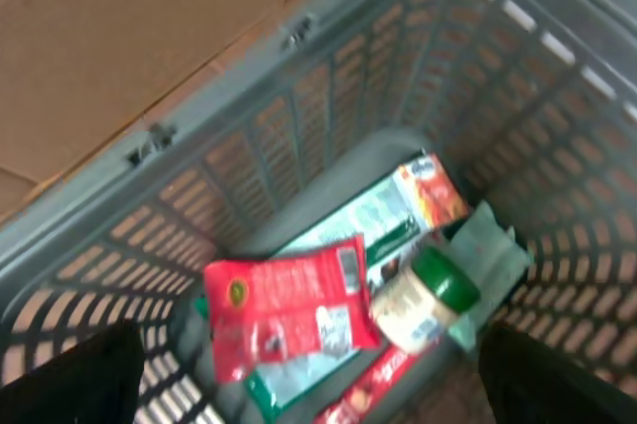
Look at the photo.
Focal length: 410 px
Spin the picture a full turn in its own plane. Which side of the red foil packet at (x=287, y=303) is the green lid on then, left or right?
=> Right
Of the green lid and the red foil packet at (x=287, y=303), how many sit further right in the photo than the red foil packet at (x=287, y=303): none or one?
=> One
